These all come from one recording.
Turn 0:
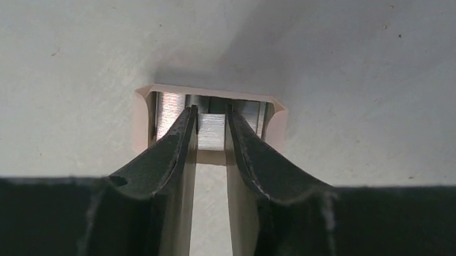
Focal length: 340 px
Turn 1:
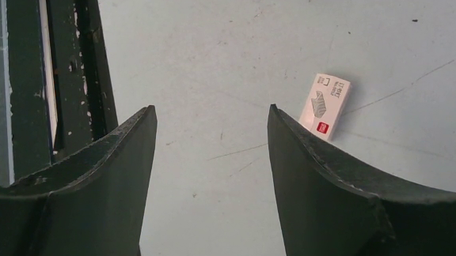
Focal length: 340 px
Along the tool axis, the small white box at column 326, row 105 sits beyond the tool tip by 8 cm.
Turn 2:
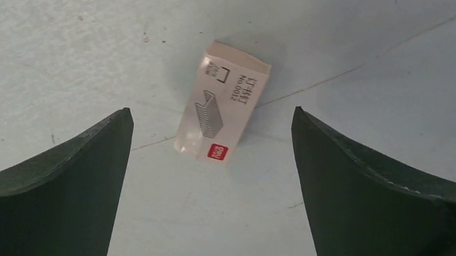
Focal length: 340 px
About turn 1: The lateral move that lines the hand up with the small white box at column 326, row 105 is 10 cm right.
